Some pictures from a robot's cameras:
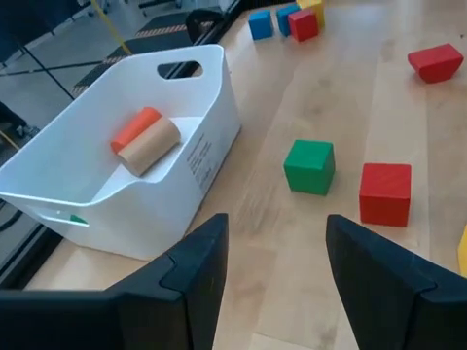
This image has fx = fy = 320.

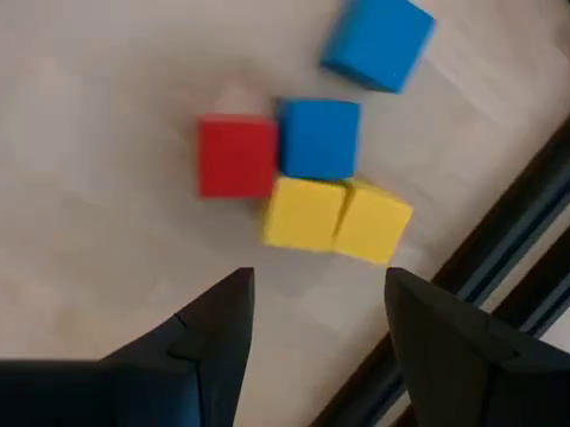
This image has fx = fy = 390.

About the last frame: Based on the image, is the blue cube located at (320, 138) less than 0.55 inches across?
no

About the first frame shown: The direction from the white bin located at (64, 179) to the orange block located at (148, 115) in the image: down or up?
up

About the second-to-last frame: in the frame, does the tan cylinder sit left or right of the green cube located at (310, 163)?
left

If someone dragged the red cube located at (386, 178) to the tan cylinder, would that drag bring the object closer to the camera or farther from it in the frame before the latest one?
farther

